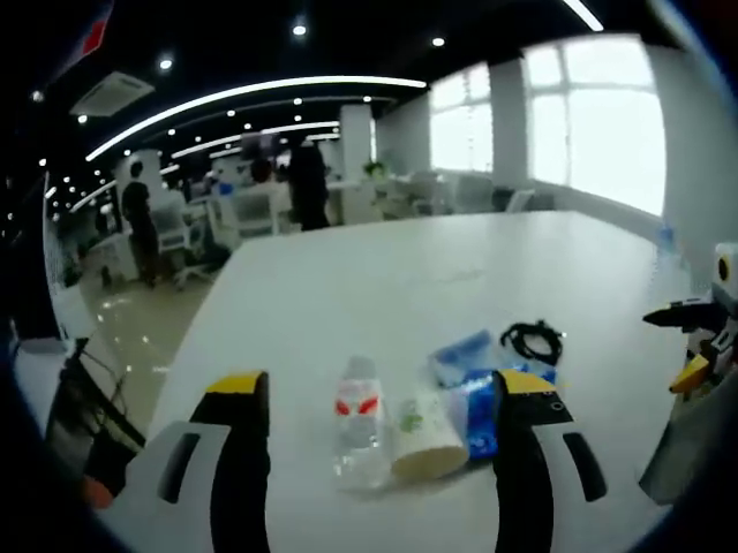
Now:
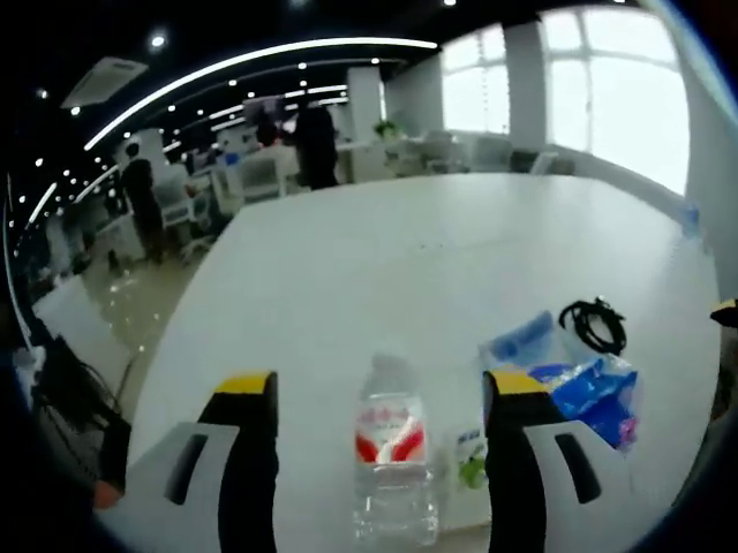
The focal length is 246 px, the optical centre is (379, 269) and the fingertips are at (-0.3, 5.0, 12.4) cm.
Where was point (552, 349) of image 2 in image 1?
[487, 358]
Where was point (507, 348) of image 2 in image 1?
[450, 356]
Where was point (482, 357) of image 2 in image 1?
[430, 363]
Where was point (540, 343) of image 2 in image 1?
[477, 354]
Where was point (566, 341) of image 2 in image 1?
[501, 352]
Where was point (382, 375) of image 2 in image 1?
[355, 368]
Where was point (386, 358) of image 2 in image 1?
[359, 358]
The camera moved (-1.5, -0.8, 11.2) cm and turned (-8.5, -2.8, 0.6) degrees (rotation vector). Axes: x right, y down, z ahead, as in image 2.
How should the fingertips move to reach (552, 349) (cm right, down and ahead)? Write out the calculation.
Same point in image 1: (487, 358)
Lens distortion: too large to triangulate
Depth by eye ≈ 20.6 cm
Right of the camera ≈ 18.8 cm
Down from the camera ≈ 8.6 cm
Offset = (right, down, depth) - fingertips = (18.8, 8.6, 20.6) - (-0.3, 5.0, 12.4) = (19.1, 3.6, 8.2) cm
Between the fingers? no
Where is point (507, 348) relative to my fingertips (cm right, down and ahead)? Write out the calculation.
Same point in image 1: (450, 356)
Lens distortion: too large to triangulate
Depth by eye ≈ 21.6 cm
Right of the camera ≈ 13.1 cm
Down from the camera ≈ 8.0 cm
Offset = (right, down, depth) - fingertips = (13.1, 8.0, 21.6) - (-0.3, 5.0, 12.4) = (13.4, 3.0, 9.2) cm
Between the fingers? no
